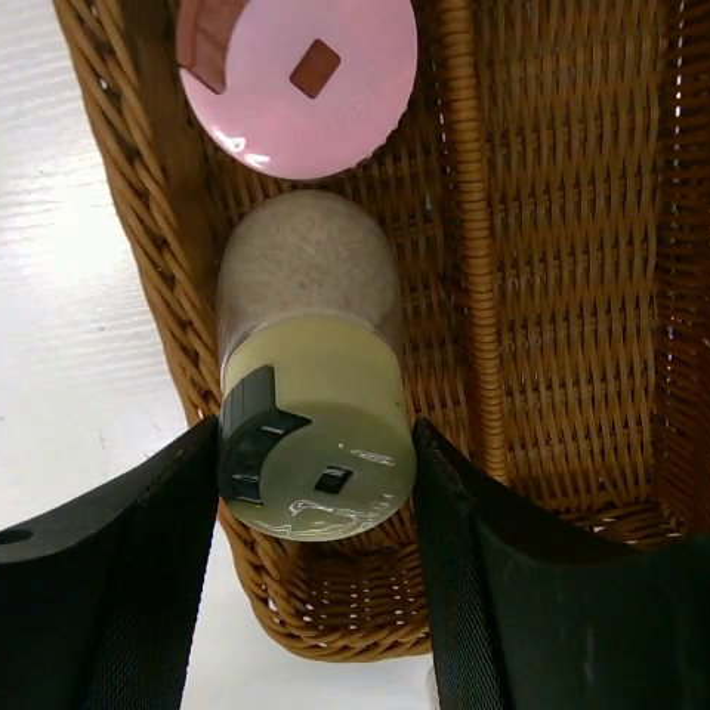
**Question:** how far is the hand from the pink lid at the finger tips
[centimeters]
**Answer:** Roughly 7.7 cm.

